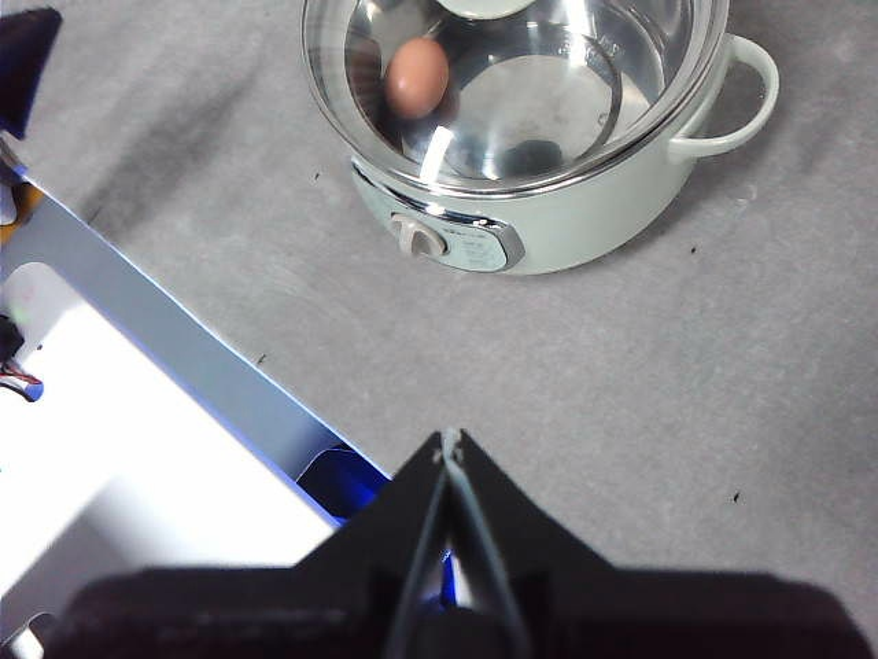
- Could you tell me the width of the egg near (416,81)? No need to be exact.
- 42 mm
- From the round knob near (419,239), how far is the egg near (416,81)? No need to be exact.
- 125 mm
